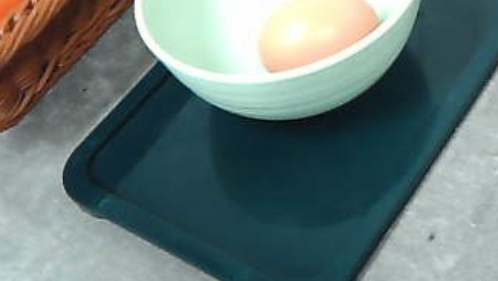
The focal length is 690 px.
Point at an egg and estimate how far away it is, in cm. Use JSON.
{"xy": [321, 23], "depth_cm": 30.9}
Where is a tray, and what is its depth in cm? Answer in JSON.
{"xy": [281, 208], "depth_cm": 31.2}
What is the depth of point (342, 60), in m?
0.274
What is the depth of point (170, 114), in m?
0.357
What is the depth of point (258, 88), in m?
0.278
